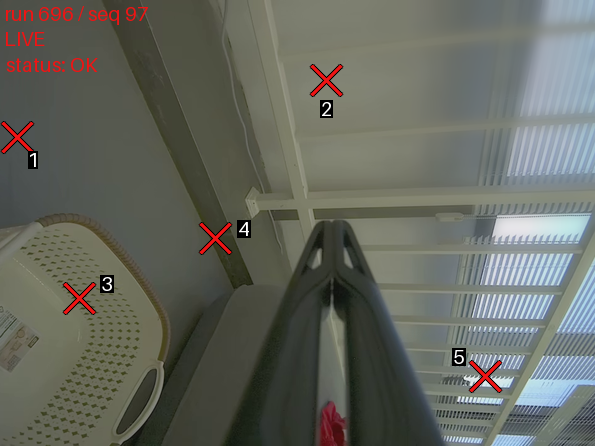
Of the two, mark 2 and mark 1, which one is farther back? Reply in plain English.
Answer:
When mark 2 and mark 1 are compared by camera distance, the farther is mark 2.
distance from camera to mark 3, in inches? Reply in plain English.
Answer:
Looking through the camera, mark 3 is about 18.6 inches away.
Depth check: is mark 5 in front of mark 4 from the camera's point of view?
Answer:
No
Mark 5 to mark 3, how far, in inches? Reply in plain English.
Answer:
Mark 5 and mark 3 are 67.8 inches apart.
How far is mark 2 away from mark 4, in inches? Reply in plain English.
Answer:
From mark 2 to mark 4 it is 21.7 inches.
